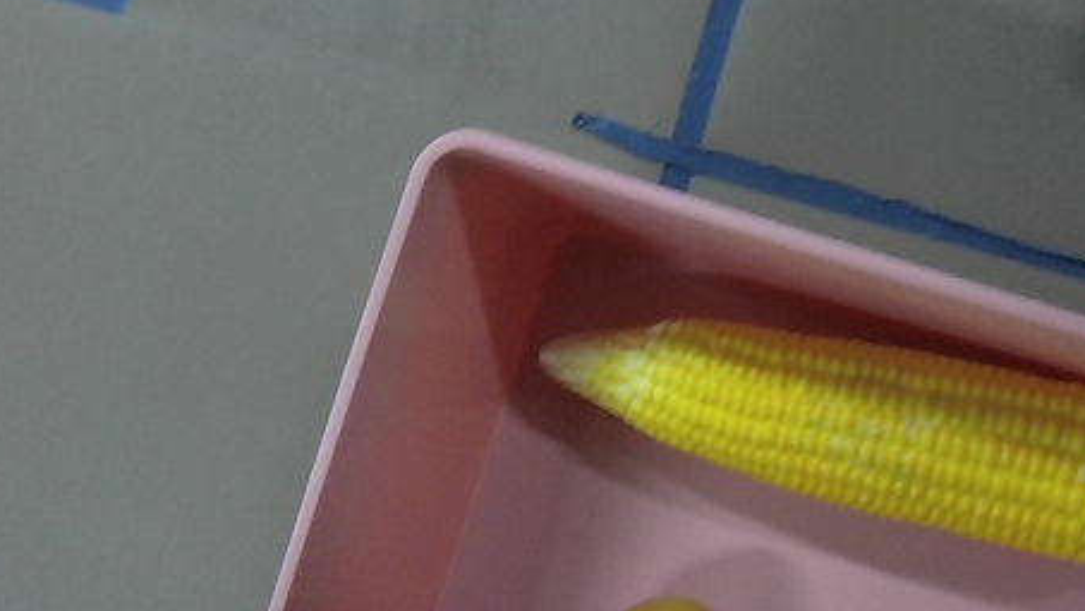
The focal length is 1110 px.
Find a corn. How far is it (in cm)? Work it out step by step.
Location: (1069, 470)
Edges: (860, 508), (896, 347)
Span in the image = √((896 − 860)² + (508 − 347)²) = 165 px
Real span ≈ 4.6 cm
Distance from the camera = focal length × real span ÷ span in the image = 1110 × 4.6 ÷ 165 = 30.9 cm
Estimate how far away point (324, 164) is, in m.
0.38
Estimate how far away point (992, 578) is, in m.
0.33
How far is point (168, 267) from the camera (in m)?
0.38
